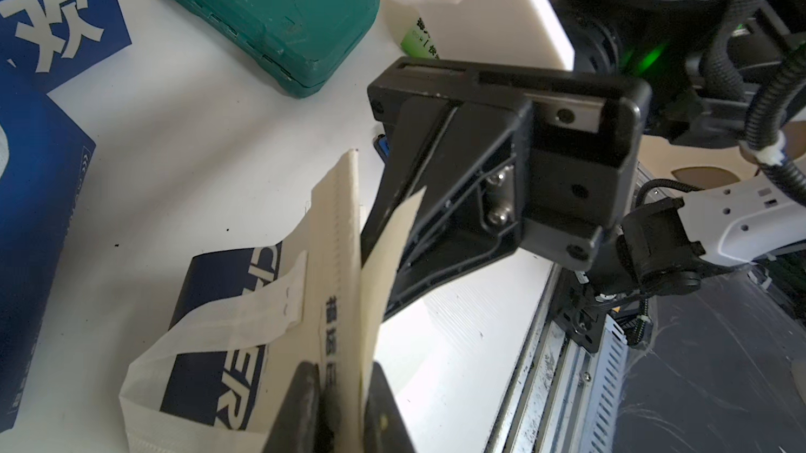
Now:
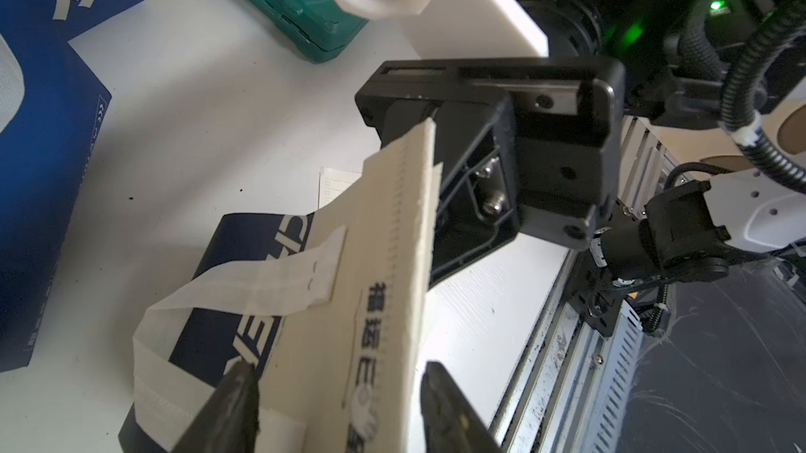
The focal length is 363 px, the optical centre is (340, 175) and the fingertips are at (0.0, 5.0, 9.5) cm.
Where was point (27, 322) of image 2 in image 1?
[12, 384]
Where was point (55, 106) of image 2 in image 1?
[38, 162]
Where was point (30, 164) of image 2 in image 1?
[14, 225]
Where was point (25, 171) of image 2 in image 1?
[9, 232]
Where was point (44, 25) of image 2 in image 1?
[27, 86]
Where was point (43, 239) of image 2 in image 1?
[27, 298]
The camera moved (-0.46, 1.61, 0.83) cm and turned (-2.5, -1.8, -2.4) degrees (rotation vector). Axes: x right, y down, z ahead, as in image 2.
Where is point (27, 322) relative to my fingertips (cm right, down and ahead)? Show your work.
Match in image 1: (12, 384)
Lens distortion: small, but non-square pixels can throw off triangulation
Depth ≈ 22.4 cm
Right of the camera ≈ -19.4 cm
Down from the camera ≈ 8.5 cm
Offset = (right, down, depth) - fingertips = (-19.4, 8.5, 22.4) - (0.0, 5.0, 9.5) = (-19.4, 3.5, 12.9) cm
Is that point where the fingertips would close? no
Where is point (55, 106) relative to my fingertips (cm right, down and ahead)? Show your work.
Match in image 1: (38, 162)
Lens distortion: small, but non-square pixels can throw off triangulation
Depth ≈ 23.1 cm
Right of the camera ≈ -18.2 cm
Down from the camera ≈ -4.1 cm
Offset = (right, down, depth) - fingertips = (-18.2, -4.1, 23.1) - (0.0, 5.0, 9.5) = (-18.2, -9.1, 13.6) cm
Is that point where the fingertips would close? no
